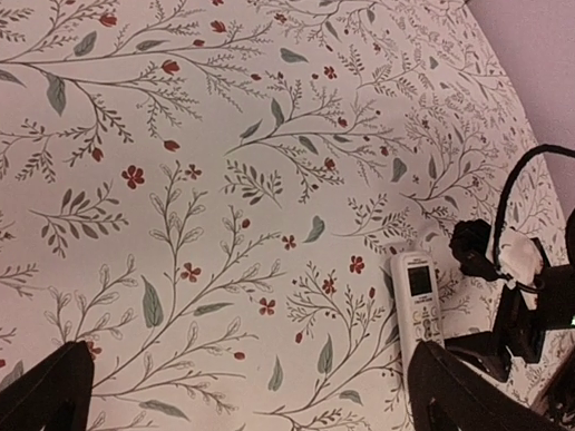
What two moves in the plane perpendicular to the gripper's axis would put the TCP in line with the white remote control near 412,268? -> 5.7 inches right, 4.7 inches down
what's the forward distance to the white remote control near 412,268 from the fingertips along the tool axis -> 7.3 inches
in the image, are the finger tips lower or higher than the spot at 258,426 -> higher
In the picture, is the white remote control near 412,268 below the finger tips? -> no
